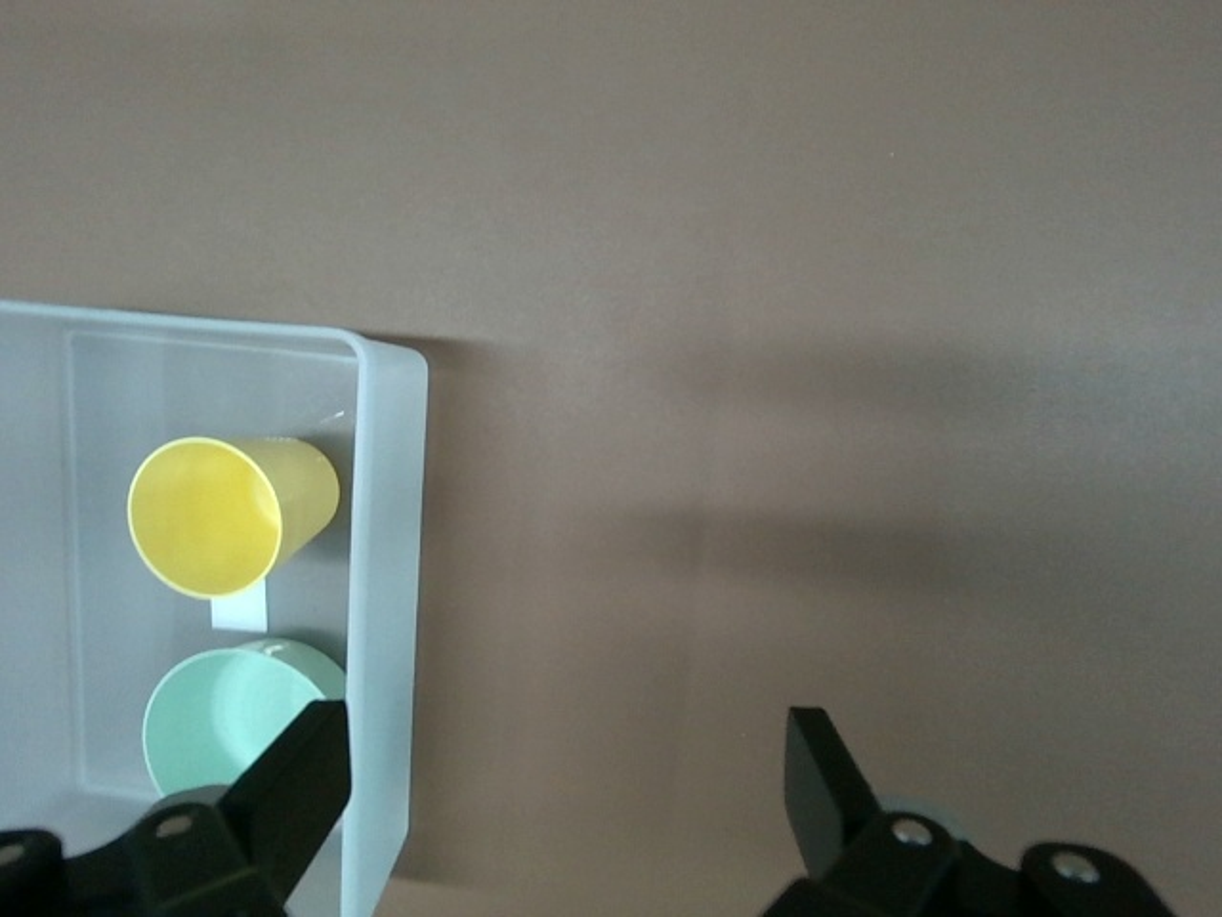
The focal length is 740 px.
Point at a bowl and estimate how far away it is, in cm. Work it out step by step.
Pixel: (228, 711)
Endpoints: (147, 767), (306, 645)
Apparent size = √((306 − 147)² + (767 − 645)²) = 200 px
Physical size ≈ 11.0 cm
Depth = focal length × physical size ÷ apparent size = 740 × 11.0 ÷ 200 = 40.7 cm
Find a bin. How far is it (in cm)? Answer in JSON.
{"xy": [382, 612], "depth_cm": 37.2}
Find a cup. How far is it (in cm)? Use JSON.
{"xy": [228, 514], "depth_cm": 39.4}
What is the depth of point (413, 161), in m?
0.39
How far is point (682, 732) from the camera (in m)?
0.43
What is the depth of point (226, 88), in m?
0.40
